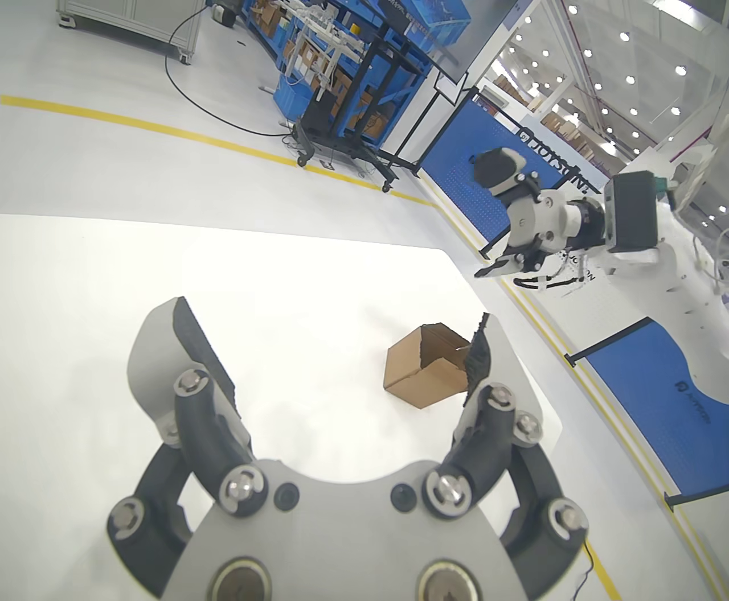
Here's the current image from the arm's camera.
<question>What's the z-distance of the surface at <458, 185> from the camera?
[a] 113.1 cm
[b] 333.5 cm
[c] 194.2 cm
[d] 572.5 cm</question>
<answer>[b]</answer>
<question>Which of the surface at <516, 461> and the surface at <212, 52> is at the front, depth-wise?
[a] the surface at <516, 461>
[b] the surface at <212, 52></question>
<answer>[a]</answer>
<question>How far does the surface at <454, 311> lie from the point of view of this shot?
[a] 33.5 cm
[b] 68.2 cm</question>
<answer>[b]</answer>
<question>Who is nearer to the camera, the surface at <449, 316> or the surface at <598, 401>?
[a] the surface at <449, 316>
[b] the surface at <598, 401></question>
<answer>[a]</answer>
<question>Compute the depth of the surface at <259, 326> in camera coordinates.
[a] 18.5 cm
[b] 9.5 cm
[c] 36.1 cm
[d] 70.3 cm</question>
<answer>[c]</answer>
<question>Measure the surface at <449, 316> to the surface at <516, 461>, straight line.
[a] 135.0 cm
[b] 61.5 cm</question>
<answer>[b]</answer>
